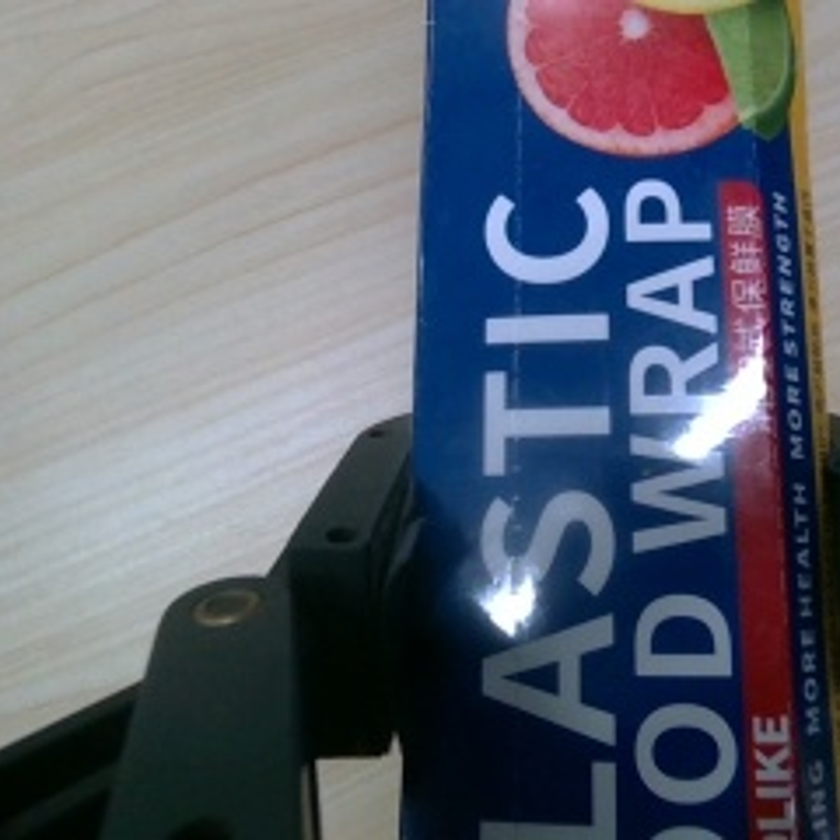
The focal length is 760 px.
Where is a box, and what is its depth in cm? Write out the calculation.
Pixel: (624, 708)
Edge pixels: (418, 420), (824, 420)
Span in pixels = 824 - 418 = 406 px
True span ≈ 4.6 cm
Depth = focal length · true span / span in pixels = 760 · 4.6 / 406 = 8.6 cm
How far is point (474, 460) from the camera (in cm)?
8.6
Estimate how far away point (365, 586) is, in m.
0.071
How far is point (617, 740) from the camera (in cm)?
7.8
